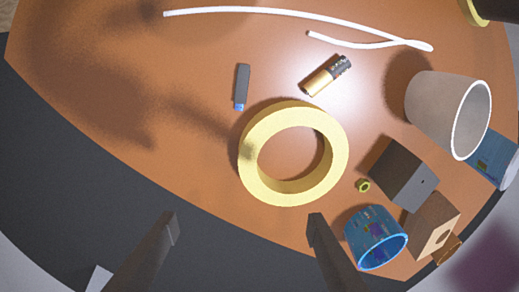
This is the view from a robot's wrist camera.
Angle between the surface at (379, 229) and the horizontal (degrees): 89
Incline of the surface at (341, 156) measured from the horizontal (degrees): 0
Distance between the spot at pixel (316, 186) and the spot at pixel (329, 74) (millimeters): 114
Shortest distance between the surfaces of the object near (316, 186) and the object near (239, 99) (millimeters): 12
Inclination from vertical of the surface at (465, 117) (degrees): 4
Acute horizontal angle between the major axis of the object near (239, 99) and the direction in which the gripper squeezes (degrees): 82
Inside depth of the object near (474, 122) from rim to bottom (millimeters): 75
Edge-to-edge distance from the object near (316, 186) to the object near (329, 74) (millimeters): 6
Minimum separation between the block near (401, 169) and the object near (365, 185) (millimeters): 6
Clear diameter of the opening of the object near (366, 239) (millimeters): 74
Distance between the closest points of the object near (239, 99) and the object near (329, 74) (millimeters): 49
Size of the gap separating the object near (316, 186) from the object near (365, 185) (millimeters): 49
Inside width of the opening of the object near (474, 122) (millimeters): 79
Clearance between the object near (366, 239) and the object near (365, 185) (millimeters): 41
